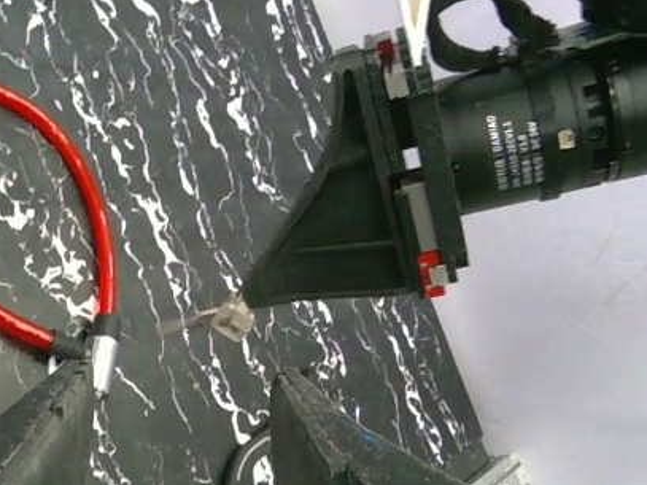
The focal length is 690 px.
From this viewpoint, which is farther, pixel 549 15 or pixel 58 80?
pixel 549 15

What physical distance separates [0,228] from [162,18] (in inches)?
12.70

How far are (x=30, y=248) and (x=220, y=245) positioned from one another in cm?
19.5

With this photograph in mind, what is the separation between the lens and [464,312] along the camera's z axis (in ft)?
2.90

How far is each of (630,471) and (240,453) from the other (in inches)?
19.18

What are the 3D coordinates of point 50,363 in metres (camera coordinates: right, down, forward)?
(-0.186, 0.082, 0.442)

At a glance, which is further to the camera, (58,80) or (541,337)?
(541,337)

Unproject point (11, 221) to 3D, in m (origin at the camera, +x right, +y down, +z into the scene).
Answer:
(-0.221, -0.016, 0.461)

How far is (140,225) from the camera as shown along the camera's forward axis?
55.6 centimetres

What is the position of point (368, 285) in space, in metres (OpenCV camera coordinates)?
(0.018, 0.019, 0.309)

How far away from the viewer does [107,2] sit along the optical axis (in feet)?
2.06

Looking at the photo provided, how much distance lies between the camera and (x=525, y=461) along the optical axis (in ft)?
2.86

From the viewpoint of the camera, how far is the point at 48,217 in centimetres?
48.7

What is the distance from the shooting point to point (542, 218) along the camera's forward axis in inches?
32.57

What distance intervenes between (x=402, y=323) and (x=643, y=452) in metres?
0.29

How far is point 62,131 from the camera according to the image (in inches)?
20.38

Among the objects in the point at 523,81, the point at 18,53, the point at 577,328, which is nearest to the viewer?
the point at 523,81

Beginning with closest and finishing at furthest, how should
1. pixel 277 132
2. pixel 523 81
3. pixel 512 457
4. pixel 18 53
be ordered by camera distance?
pixel 523 81
pixel 18 53
pixel 277 132
pixel 512 457

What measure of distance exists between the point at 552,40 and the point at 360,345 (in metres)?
0.49

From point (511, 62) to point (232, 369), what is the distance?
37.3cm

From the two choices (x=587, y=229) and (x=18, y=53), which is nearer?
(x=18, y=53)

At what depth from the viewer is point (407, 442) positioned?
733 mm

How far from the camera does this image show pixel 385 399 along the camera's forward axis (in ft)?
2.40
